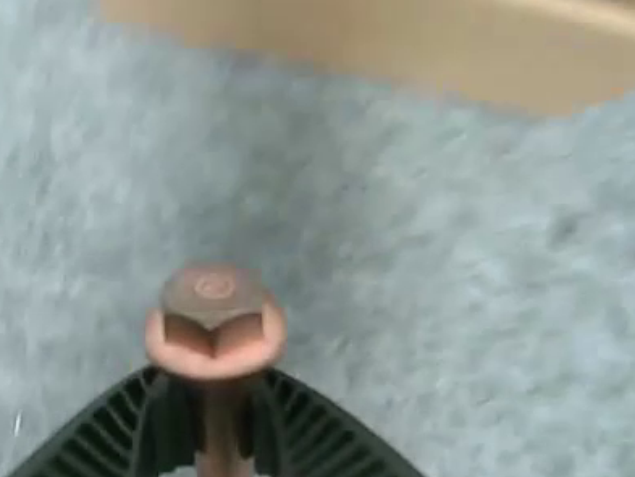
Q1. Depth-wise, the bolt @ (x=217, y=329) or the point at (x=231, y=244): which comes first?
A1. The bolt @ (x=217, y=329)

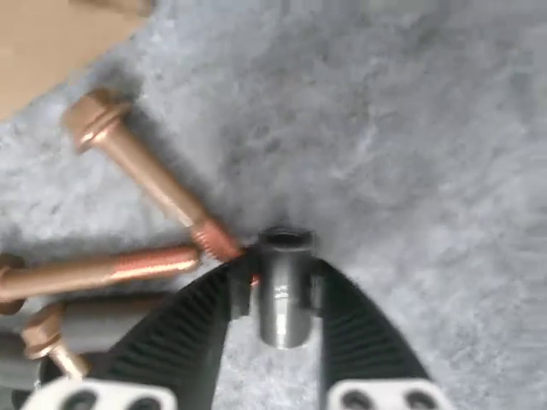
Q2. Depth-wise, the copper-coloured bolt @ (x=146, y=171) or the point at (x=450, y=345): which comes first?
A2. The copper-coloured bolt @ (x=146, y=171)

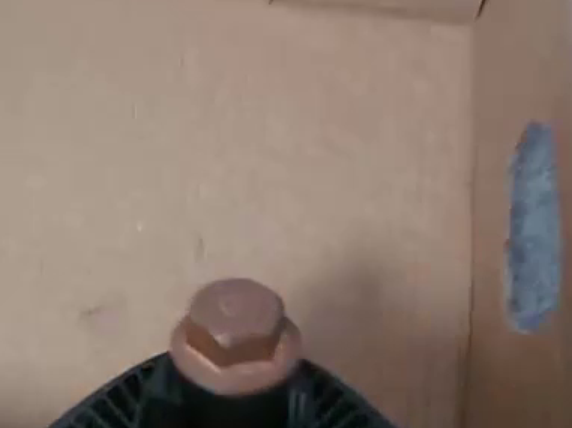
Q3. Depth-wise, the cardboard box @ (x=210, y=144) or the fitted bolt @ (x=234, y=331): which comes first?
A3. The fitted bolt

